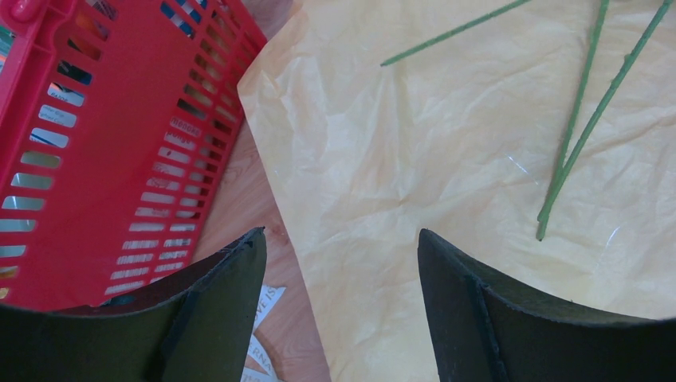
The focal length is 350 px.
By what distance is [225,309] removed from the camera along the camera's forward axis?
9.7 centimetres

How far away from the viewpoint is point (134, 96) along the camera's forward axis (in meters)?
0.27

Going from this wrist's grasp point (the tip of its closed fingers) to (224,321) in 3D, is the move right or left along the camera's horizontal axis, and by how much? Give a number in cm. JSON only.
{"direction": "left", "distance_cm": 3.2}

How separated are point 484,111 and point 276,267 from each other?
0.869 ft

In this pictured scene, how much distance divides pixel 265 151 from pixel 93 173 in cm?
14.7

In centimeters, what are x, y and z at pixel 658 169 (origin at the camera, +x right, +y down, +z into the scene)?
(25.0, -1.9, 27.1)

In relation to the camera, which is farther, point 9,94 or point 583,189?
point 583,189

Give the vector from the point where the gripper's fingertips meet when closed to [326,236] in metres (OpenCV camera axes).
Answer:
(-0.018, 0.027, 0.210)

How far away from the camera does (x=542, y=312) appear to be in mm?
66

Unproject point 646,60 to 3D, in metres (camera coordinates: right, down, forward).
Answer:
(0.254, -0.112, 0.286)

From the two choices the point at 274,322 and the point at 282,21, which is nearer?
the point at 274,322

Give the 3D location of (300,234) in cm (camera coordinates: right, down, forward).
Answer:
(-4.7, 4.3, 36.9)

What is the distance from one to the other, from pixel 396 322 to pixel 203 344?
26.2 cm

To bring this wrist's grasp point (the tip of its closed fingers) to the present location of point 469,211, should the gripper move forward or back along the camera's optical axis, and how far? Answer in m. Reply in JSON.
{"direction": "forward", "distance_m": 0.166}

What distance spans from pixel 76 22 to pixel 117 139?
8.5 cm

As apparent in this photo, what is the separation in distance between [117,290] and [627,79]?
491 millimetres

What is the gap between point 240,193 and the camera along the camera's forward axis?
1.329 feet

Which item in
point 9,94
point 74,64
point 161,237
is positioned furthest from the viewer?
point 161,237

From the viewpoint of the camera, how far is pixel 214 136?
37.5cm

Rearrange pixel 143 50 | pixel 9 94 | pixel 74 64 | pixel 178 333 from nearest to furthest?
1. pixel 178 333
2. pixel 9 94
3. pixel 74 64
4. pixel 143 50

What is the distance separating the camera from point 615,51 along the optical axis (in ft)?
0.97

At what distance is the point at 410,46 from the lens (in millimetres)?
352

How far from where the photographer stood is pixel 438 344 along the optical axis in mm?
117

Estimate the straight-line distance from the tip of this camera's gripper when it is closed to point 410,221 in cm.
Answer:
19.5

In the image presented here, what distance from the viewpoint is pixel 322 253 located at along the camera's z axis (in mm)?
358

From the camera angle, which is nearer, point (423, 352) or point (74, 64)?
point (74, 64)

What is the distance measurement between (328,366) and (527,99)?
0.32m
